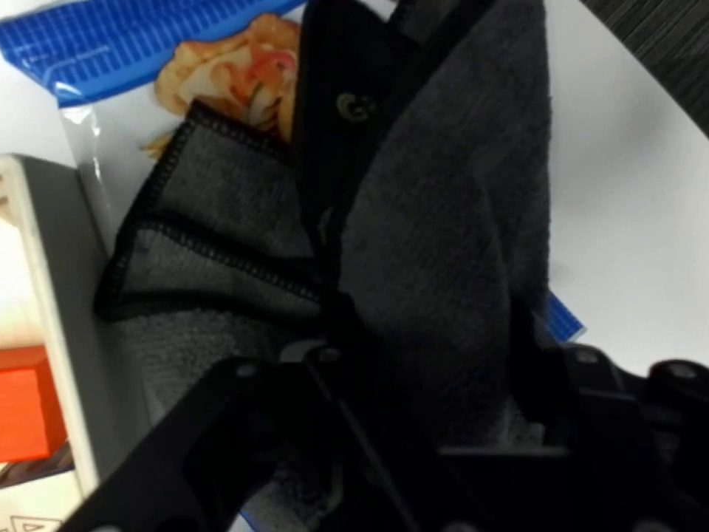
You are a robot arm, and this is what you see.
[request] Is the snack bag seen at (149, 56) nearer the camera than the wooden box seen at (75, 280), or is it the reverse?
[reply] the wooden box
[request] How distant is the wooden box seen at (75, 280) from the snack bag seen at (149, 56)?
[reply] approximately 8.4 centimeters
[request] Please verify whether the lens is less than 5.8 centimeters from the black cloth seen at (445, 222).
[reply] no
